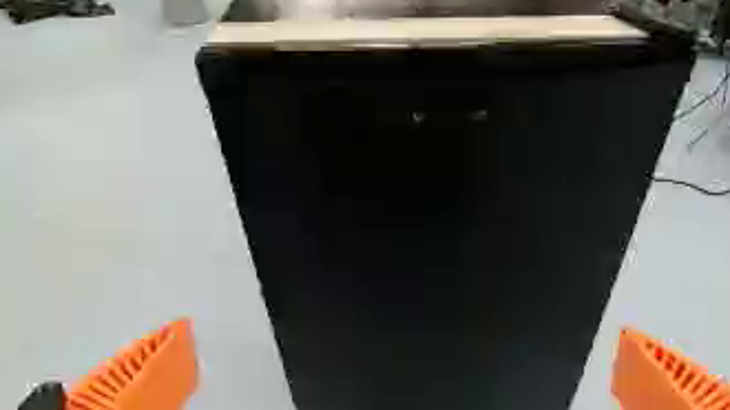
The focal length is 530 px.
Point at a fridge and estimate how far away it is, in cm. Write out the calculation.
Pixel: (445, 242)
Edges: (235, 202), (644, 196)
Size in pixels = sqrt((644 - 235)**2 + (202 - 196)**2) = 409 px
Real size ~ 45.7 cm
Distance = focal length * real size / size in pixels = 530 * 45.7 / 409 = 59.2 cm
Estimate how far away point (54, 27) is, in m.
2.712
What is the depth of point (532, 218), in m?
0.609
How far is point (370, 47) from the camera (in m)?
0.495
